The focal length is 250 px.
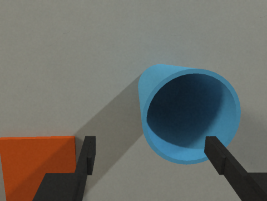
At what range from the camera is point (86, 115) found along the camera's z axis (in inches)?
10.70

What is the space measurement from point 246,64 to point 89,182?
8.60 inches

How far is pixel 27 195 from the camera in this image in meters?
0.28

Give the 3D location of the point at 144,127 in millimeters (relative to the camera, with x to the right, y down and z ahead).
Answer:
(7, 18, 167)

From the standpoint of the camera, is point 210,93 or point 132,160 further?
point 132,160

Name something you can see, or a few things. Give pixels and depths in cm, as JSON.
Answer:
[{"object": "tile", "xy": [34, 162], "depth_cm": 27.3}, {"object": "cup", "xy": [186, 111], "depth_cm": 23.9}]

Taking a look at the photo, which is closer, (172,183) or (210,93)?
(210,93)

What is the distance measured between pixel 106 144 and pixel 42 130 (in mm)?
71

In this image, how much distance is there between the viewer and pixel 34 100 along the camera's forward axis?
26.2cm

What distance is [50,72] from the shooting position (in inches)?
10.09

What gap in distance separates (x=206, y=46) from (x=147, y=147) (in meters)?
0.13

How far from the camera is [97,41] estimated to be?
0.830ft

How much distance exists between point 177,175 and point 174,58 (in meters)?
0.14

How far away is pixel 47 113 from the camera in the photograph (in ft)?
0.88

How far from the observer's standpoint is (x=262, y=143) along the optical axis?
0.30m

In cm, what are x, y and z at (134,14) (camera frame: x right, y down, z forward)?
(0.1, -8.4, 25.0)

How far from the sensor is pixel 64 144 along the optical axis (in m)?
0.27
